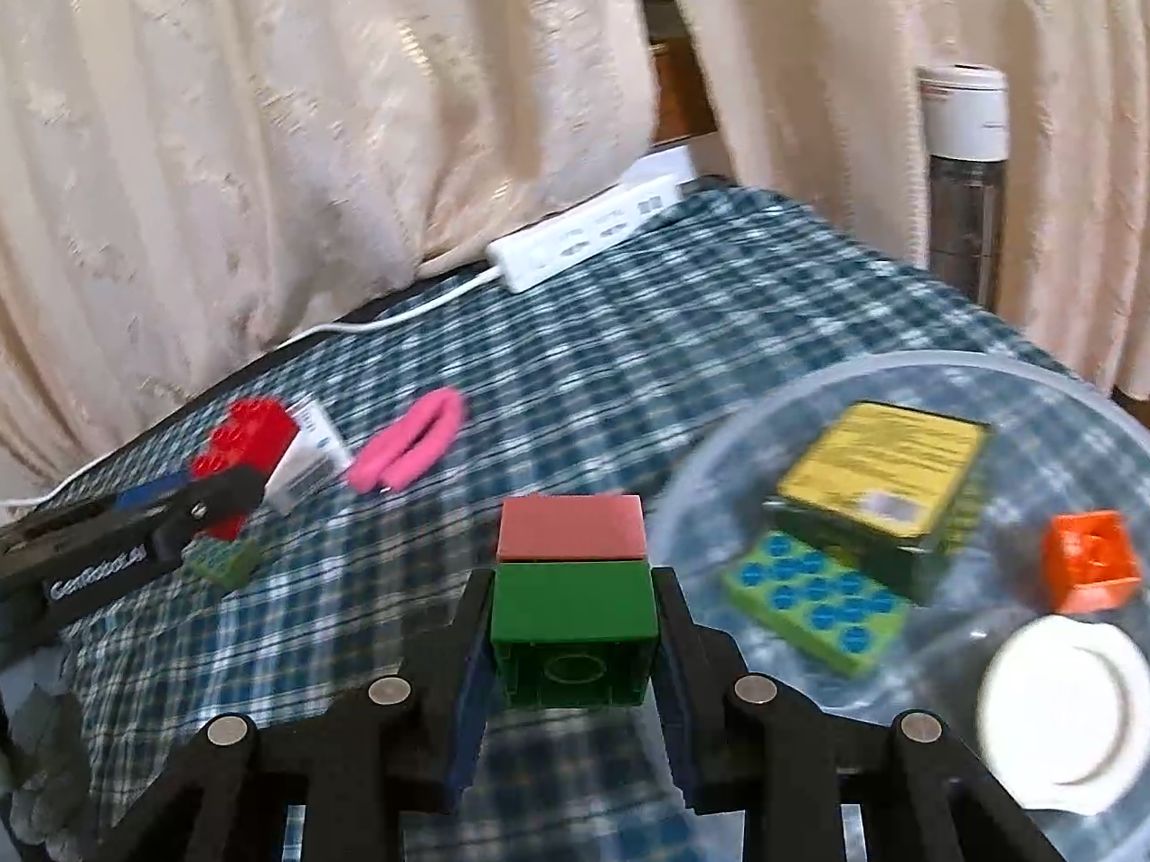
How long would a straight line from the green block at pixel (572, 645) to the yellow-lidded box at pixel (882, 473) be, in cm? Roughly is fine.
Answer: 13 cm
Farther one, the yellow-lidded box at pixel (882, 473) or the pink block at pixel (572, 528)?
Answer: The yellow-lidded box
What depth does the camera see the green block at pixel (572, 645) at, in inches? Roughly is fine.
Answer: 4 in
